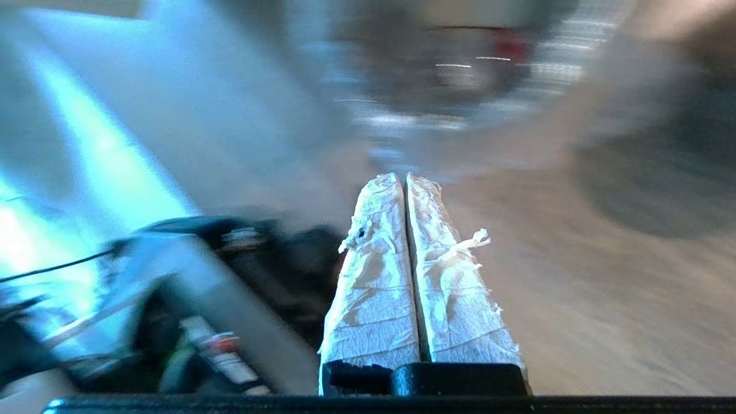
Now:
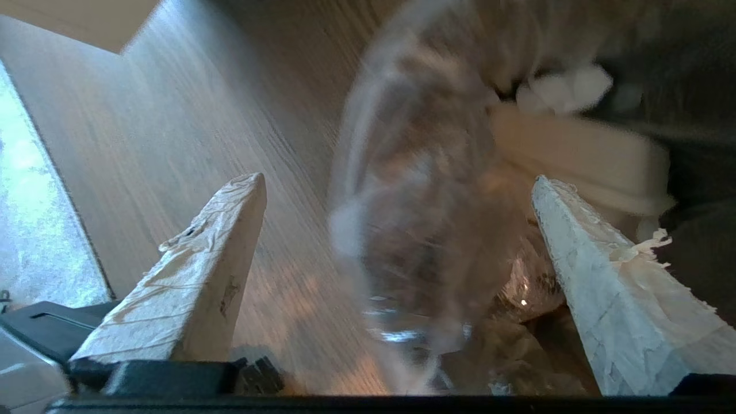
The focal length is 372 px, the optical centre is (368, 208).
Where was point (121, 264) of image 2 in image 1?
[207, 202]
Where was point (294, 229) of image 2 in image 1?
[321, 127]
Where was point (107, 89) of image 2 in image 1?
[147, 69]
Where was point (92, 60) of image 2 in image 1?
[127, 49]
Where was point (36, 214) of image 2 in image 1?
[135, 187]
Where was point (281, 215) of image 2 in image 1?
[308, 119]
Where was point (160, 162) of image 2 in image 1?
[206, 112]
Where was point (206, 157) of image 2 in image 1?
[238, 94]
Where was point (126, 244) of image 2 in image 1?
[205, 185]
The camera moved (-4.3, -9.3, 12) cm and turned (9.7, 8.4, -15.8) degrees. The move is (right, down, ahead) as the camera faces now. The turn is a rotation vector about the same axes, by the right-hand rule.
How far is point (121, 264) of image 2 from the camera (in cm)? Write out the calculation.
Match in image 1: (207, 202)
Lens distortion: small
Corrected for the turn = (207, 202) rotated by (-9.7, -8.4, 15.8) degrees = (137, 211)
Parallax in y = 211 − 264 = -53 px
Pixels from centre = 211 − 208 = 3 px
Depth = (focal length × move down − pixels from centre × move ahead) / parallax = (372 × (-9.3) − 3 × 12) / (-53) = (-3459.6 − 36) / (-53) = -3495.6 / (-53) = 66.0 cm
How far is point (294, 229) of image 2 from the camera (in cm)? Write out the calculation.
Match in image 1: (321, 127)
Lens distortion: small
Corrected for the turn = (321, 127) rotated by (-9.7, -8.4, 15.8) degrees = (282, 172)
Parallax in y = 172 − 229 = -57 px
Pixels from centre = 172 − 208 = -36 px
Depth = (focal length × move down − pixels from centre × move ahead) / parallax = (372 × (-9.3) − (-36) × 12) / (-57) = (-3459.6 − (-432)) / (-57) = -3027.6 / (-57) = 53.1 cm
